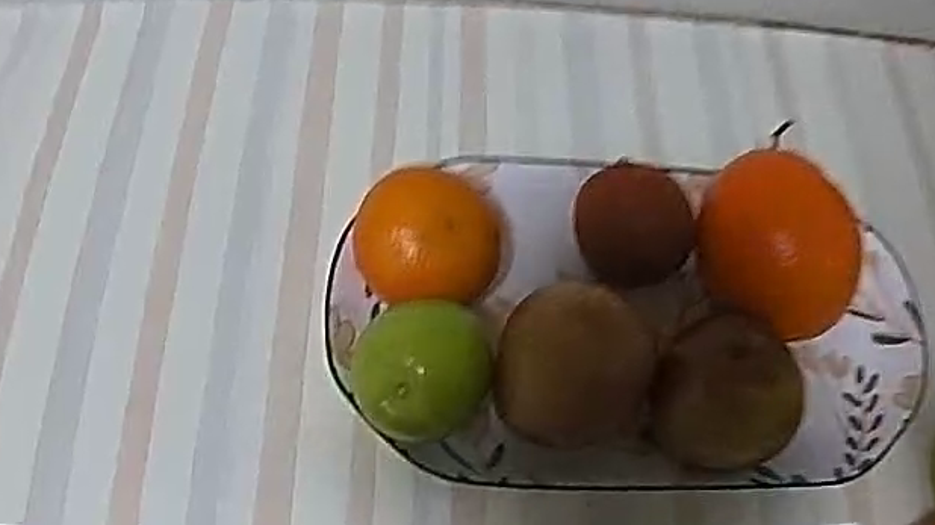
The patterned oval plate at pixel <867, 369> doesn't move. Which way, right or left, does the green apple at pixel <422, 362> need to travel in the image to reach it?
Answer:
Right
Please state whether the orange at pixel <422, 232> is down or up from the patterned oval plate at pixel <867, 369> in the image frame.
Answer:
Up
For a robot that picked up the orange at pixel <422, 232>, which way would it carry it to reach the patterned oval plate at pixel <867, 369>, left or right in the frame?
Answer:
Right
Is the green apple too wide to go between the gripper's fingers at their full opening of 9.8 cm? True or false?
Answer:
False
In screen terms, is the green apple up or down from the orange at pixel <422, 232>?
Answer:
Down
